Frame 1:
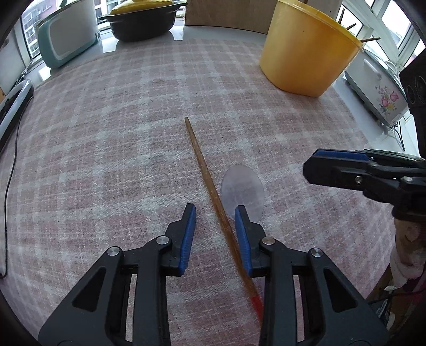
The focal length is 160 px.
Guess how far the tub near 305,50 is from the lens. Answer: 14.3 centimeters
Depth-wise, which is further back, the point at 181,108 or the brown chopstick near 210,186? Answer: the point at 181,108
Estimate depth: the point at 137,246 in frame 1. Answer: 10.7 centimeters
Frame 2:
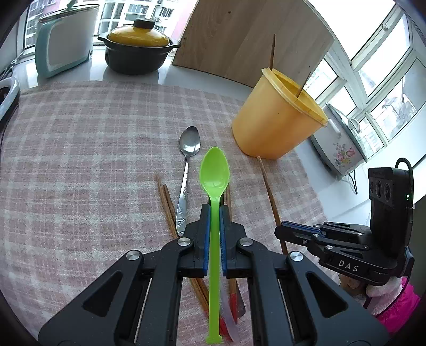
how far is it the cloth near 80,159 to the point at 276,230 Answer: 25.4 centimeters
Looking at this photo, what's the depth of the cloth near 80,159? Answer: 15.7 centimeters
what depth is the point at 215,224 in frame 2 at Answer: 11.2 centimeters
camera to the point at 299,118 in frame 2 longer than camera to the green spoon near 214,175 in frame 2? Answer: yes
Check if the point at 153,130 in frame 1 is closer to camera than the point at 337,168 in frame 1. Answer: no
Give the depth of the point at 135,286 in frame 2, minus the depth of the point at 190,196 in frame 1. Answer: -8.3 centimeters
